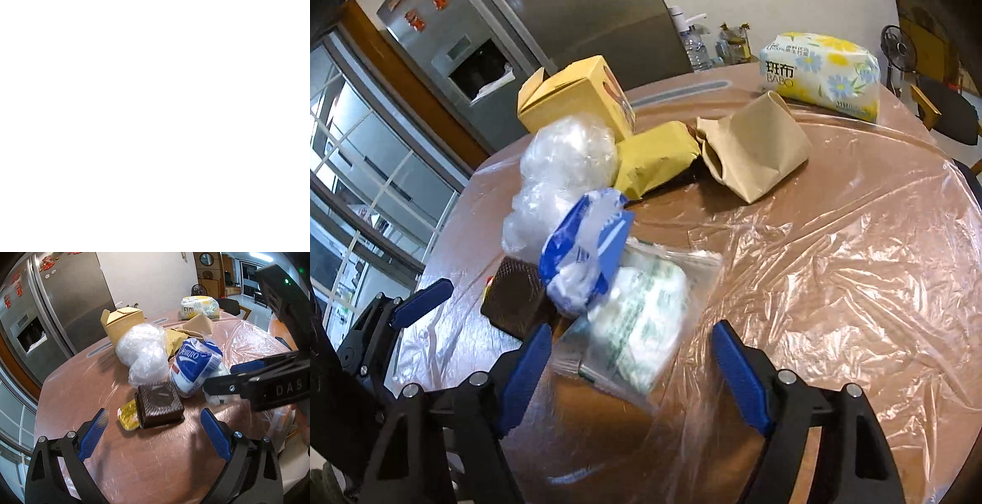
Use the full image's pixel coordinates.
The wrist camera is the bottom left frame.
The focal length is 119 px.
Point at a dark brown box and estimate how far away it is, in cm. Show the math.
Location: (159, 404)
Opposite edges: (136, 408), (180, 400)
Size in pixels = √((180 − 136)² + (408 − 400)²) = 45 px
True size ≈ 5.2 cm
Distance = focal length × true size / size in pixels = 119 × 5.2 / 45 = 13.8 cm
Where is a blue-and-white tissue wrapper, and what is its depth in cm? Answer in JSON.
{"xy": [193, 366], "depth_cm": 12.7}
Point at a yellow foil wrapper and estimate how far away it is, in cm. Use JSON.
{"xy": [128, 415], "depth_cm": 14.1}
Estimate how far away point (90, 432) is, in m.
0.08
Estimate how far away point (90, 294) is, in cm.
59.5
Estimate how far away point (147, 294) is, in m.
1.48
